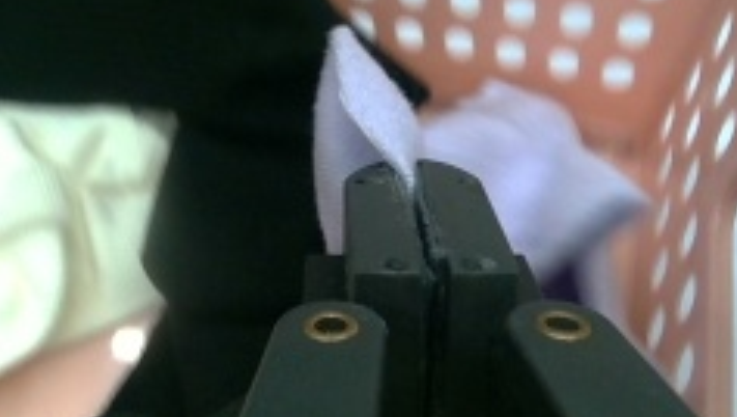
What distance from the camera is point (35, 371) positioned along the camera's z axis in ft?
0.552

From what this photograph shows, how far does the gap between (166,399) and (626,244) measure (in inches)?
4.78

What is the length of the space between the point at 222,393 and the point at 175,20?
0.098 m

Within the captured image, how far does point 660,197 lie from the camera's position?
6.71 inches

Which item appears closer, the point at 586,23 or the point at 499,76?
the point at 586,23

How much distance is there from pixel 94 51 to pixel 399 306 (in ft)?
0.461

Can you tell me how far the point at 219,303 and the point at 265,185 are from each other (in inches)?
1.39

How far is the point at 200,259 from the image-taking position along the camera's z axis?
157 mm

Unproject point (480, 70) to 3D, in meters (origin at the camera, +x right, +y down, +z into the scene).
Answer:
(0.033, -0.041, 0.200)

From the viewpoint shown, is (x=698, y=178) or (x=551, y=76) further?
(x=551, y=76)

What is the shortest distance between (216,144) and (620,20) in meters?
0.110

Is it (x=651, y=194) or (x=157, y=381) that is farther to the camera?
(x=651, y=194)

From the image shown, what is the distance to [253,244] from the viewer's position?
160mm

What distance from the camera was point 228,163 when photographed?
0.176 meters

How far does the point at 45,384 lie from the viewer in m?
0.167

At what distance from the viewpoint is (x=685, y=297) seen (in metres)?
0.136

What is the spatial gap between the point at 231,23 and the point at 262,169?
39 mm

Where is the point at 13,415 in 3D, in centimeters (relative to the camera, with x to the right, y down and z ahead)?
(-8.7, 5.0, 16.4)

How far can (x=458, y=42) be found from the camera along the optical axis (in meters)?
0.194

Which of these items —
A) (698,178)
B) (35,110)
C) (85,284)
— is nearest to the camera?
(698,178)

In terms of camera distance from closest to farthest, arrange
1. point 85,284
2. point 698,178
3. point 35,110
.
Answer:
point 698,178 → point 85,284 → point 35,110

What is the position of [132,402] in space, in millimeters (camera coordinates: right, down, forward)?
(-55, 45, 158)

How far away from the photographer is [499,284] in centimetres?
8.0
